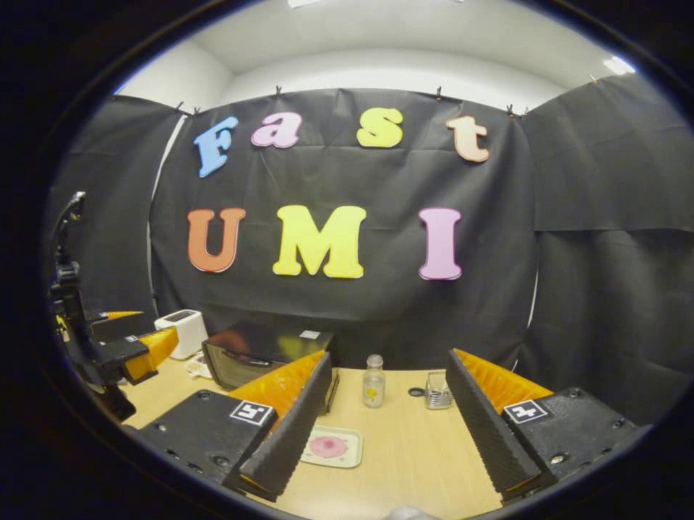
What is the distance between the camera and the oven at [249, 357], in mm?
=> 489mm
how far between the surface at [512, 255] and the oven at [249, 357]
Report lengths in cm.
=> 98.5cm
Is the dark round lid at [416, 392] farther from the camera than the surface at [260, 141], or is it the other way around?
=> The surface at [260, 141]
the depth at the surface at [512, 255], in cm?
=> 74.8cm
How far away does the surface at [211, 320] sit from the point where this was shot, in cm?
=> 89.4cm
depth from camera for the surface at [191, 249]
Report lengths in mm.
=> 895mm
